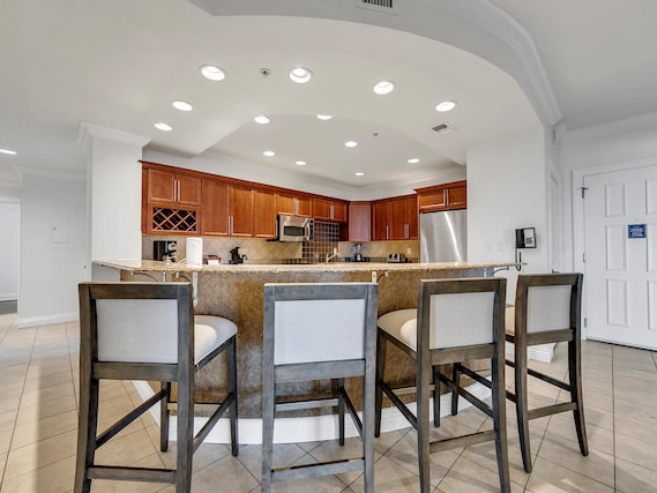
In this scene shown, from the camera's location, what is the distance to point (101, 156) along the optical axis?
3.11 metres

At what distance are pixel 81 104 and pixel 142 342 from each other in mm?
2578

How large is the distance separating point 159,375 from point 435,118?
282cm

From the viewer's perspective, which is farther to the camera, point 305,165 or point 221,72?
point 305,165

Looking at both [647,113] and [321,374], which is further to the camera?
[647,113]

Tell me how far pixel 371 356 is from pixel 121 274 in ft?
7.38

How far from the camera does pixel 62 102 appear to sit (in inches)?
102

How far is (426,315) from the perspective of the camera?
131 centimetres

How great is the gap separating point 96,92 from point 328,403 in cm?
290

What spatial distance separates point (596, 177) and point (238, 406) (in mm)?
4455

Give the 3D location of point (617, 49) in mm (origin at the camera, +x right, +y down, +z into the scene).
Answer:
(2070, -1415, 2214)

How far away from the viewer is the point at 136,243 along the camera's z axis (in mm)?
3308

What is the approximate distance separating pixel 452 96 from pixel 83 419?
2.89 m

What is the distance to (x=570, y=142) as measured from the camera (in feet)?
12.3

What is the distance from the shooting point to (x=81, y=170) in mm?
4752

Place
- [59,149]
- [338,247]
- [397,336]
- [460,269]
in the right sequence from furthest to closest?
[338,247], [59,149], [460,269], [397,336]

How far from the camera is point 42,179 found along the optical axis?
15.5ft

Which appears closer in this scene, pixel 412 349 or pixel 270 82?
pixel 412 349

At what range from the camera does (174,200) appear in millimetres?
3709

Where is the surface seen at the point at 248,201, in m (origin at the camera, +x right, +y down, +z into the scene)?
(-1.17, -0.66, 4.47)

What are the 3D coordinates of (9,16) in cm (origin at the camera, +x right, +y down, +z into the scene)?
(-177, -128, 168)

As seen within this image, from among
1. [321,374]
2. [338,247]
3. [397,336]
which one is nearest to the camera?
[321,374]

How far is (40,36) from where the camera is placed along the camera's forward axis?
1820mm
